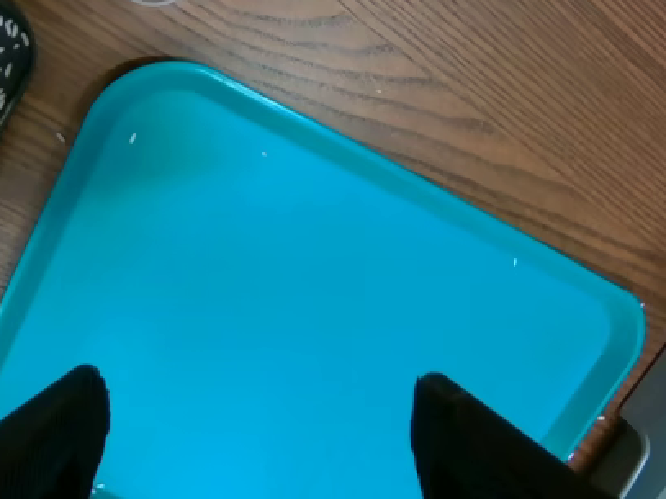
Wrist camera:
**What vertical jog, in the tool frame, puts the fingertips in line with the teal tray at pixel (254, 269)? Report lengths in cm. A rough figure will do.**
10 down

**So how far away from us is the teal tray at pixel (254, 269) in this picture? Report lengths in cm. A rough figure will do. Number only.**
31

